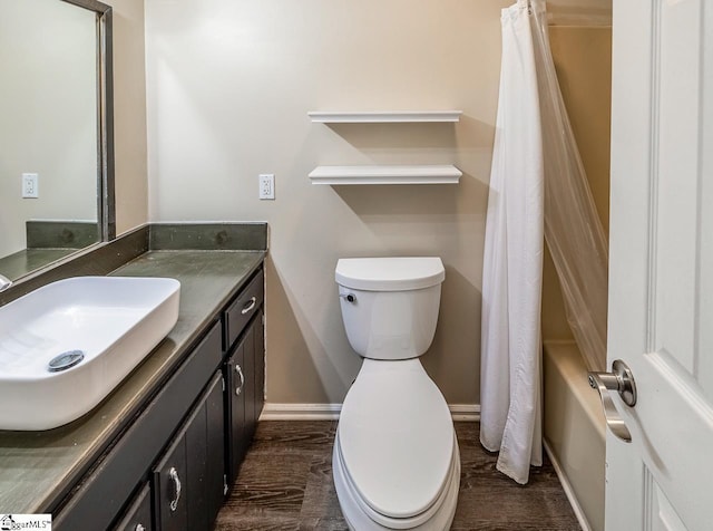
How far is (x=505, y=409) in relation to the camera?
256cm

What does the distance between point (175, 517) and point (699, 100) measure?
1.46 metres

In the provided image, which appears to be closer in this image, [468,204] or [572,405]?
[572,405]

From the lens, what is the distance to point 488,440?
2602 mm

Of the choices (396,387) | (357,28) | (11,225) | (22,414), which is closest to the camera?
(22,414)

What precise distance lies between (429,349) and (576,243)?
82cm

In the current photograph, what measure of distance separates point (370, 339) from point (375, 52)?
1220 millimetres

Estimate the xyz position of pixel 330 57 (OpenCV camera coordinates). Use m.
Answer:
(-0.11, -0.89, 2.64)

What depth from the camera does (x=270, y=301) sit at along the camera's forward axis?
112 inches

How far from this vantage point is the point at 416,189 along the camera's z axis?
8.84 ft

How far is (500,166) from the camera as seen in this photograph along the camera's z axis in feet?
8.29

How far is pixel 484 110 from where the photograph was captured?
8.67ft

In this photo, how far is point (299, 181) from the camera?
107 inches

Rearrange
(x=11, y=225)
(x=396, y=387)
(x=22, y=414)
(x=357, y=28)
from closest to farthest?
(x=22, y=414) < (x=11, y=225) < (x=396, y=387) < (x=357, y=28)

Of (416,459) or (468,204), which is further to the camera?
(468,204)

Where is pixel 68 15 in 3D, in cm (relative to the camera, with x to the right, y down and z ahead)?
(-97, -85, 207)

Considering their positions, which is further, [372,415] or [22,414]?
[372,415]

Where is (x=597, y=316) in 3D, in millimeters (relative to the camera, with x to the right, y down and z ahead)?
(964, 203, 2447)

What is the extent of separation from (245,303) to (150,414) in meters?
1.00

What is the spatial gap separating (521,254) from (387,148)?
759mm

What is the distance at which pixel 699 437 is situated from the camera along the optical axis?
746mm

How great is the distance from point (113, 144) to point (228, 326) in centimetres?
88

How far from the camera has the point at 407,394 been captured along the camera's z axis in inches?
85.1
